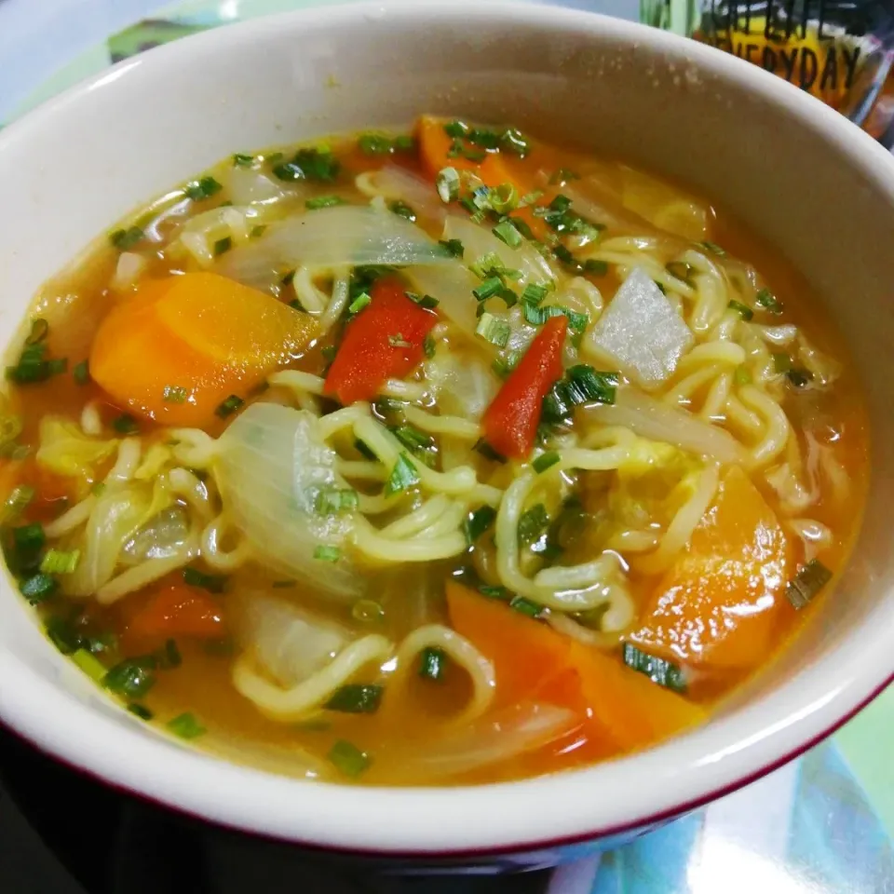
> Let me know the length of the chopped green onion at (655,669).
1.0cm.
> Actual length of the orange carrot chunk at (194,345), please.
3.7cm.
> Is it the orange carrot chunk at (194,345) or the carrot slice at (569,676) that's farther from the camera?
The orange carrot chunk.
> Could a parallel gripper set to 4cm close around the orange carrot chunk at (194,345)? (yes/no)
Yes.
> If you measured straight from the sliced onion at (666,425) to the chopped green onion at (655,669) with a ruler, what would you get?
4.2cm.
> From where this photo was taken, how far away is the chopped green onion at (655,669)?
19.6cm.
